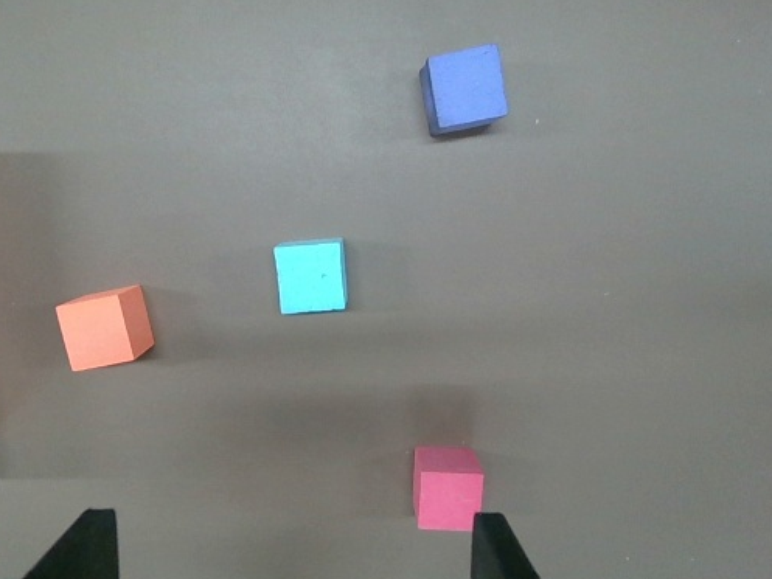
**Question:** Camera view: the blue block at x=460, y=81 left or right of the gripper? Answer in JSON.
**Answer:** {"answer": "right"}

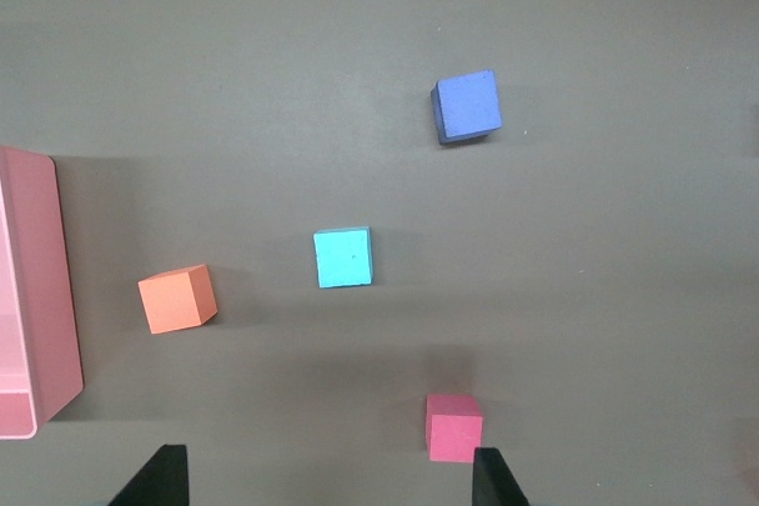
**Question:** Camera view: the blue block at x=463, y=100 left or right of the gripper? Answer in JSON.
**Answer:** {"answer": "right"}

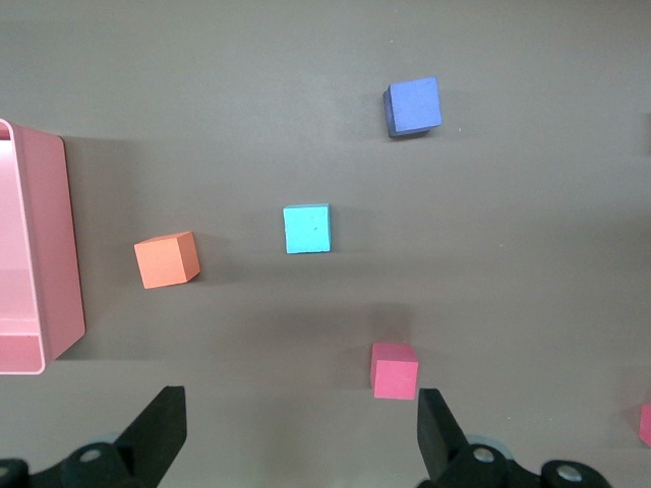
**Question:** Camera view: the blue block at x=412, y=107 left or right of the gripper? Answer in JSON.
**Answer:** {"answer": "right"}

